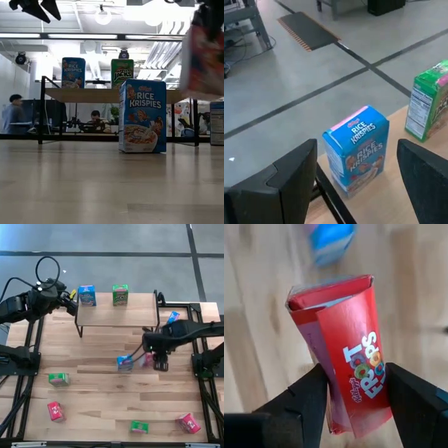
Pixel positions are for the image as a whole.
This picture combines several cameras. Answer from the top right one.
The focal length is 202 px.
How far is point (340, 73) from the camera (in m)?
2.270
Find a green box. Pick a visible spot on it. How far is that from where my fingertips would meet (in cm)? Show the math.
Where the fingertips would meet: pixel (360, 148), depth ≈ 11.0 cm
Green box: pixel (434, 99), depth ≈ 27.9 cm
Forward = object depth - fingertip depth = 27.9 - 11.0 = 16.9 cm
Right of the fingertips ≈ 11.9 cm
Down from the fingertips ≈ -3.9 cm
Total distance = √(forward² + right² + down²) = √(16.9² + 11.9² + (-3.9)²) = 21.0 cm
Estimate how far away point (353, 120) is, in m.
0.236
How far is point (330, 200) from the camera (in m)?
0.299
